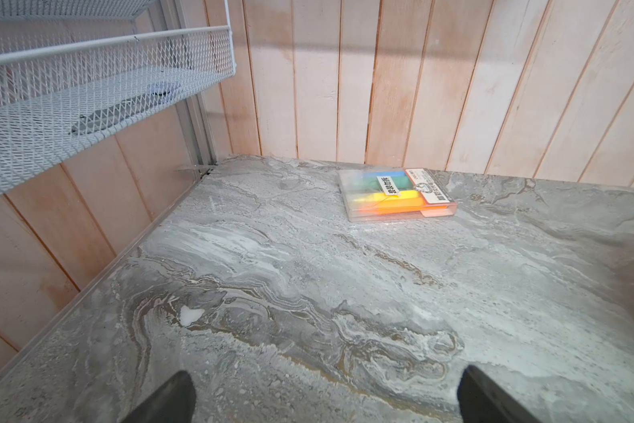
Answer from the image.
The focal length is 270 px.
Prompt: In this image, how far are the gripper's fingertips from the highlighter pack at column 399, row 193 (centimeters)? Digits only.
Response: 28.4

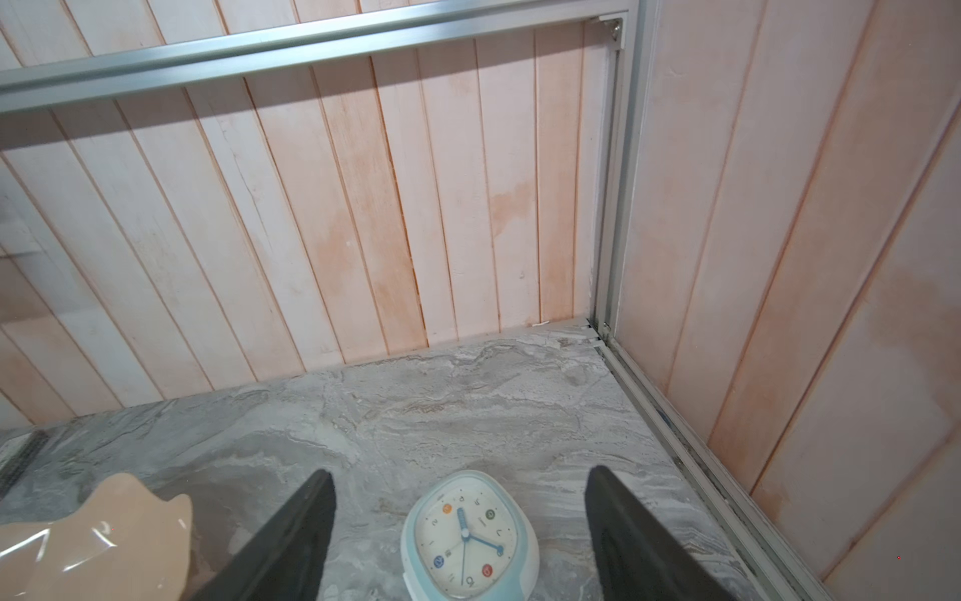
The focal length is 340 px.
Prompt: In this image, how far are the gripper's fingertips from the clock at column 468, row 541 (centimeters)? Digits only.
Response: 21.4

